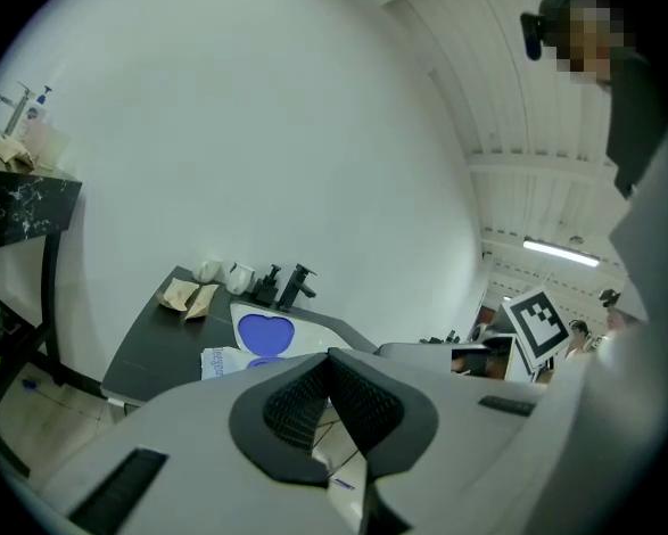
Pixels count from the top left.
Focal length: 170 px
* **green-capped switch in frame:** Nope.
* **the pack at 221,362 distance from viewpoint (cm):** 18.7
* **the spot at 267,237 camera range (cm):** 57.1
